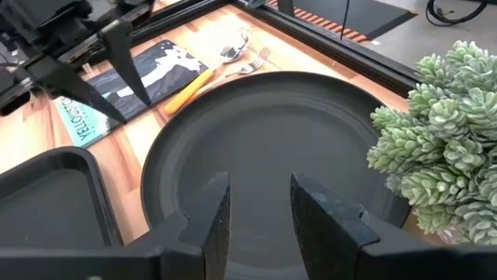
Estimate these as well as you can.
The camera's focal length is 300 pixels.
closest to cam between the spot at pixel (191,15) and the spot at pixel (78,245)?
The spot at pixel (78,245).
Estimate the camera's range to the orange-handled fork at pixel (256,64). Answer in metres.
0.440m.
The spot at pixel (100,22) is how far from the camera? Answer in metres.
0.275m.
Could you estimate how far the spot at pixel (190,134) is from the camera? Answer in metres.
0.359m.
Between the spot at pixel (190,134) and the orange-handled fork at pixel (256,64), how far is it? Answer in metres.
0.154m.
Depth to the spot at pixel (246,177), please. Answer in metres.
0.310m.
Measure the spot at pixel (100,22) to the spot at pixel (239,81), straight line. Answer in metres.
0.168m.
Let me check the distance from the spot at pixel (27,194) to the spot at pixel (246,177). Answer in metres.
0.260m.
